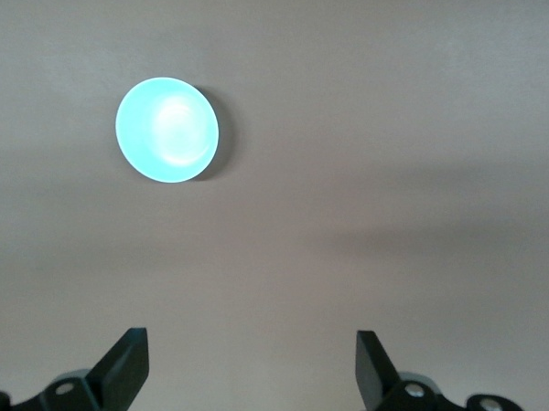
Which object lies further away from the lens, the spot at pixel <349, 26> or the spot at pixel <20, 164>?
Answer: spot at pixel <20, 164>
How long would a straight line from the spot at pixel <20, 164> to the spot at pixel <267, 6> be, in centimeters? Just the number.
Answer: 38.1
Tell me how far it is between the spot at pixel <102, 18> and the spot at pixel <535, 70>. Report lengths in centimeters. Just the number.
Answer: 51.8
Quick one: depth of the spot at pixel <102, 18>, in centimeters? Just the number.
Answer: 42.2
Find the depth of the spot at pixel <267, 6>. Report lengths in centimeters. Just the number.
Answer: 41.0
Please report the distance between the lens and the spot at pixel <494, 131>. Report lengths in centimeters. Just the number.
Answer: 43.4
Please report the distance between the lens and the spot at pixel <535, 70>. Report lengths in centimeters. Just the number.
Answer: 41.4
